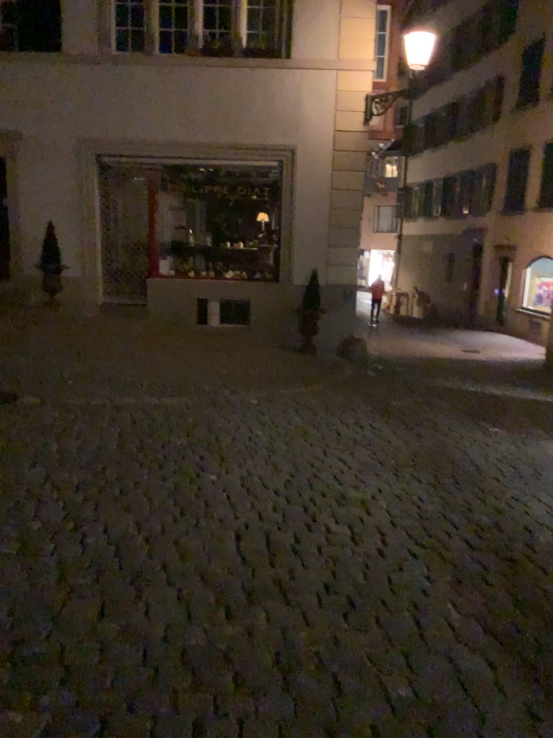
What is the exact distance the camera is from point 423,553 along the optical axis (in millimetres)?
3158

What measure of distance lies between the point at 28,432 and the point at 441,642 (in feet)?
10.8

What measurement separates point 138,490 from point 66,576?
1.06m

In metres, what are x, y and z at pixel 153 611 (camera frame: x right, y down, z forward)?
(-0.48, 0.98, 2.39)

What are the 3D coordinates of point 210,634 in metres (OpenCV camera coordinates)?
(-0.24, 1.02, 2.28)

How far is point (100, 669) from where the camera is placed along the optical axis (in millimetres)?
2027

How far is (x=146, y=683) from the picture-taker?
77.8 inches

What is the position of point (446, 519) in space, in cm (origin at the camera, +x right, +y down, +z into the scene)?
(102, 94, 365)

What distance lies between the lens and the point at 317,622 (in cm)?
244

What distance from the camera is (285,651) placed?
222cm

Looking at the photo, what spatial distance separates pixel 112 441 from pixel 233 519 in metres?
1.52

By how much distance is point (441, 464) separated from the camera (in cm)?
469

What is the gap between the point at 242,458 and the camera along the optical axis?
4434mm

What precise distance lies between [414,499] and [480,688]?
6.05 ft

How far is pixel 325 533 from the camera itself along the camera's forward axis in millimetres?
3299

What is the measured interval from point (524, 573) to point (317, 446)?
2.07 m

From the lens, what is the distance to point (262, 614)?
246 centimetres
